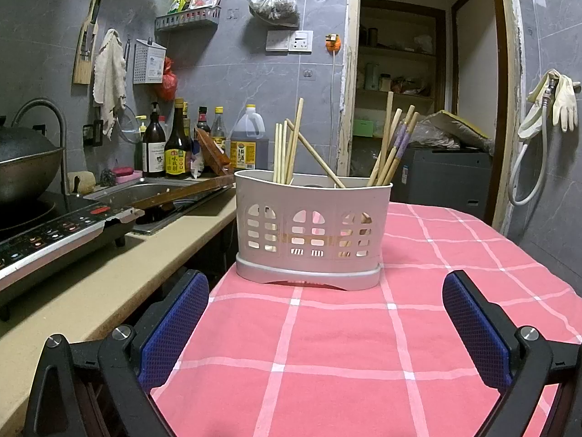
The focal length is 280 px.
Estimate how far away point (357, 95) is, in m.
2.178
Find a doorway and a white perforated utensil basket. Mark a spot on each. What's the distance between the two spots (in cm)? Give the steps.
Doorway: at (433, 16), depth: about 188.9 cm
White perforated utensil basket: at (299, 232), depth: about 30.8 cm
Difference in the image plane: about 181.9 cm
Depth difference = 188.9 - 30.8 = 158.1 cm
Distance = sqrt(difference in the image plane^2 + depth difference^2) = sqrt(181.9^2 + 158.1^2) = 241.0 cm
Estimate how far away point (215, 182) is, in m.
0.505
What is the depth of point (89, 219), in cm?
27.4
